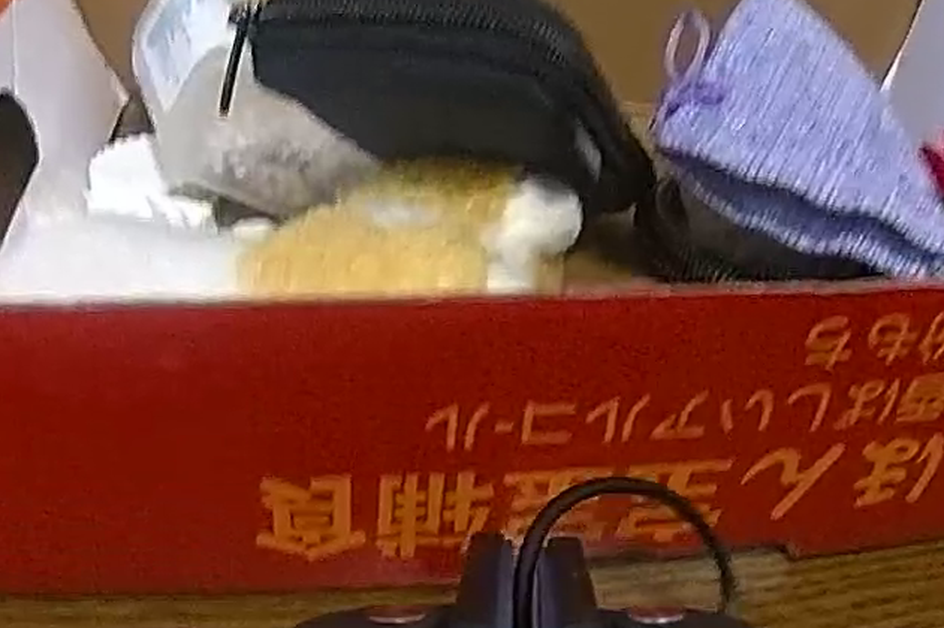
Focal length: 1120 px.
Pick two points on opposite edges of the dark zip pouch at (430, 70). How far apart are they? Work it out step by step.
True span ≈ 9.0 cm
Edge pixels: (237, 20), (625, 121)
Span in pixels = sqrt((625 - 237)^2 + (121 - 20)^2) = 401 px
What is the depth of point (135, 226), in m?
0.23
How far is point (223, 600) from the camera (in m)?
0.21
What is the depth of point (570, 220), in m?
0.26
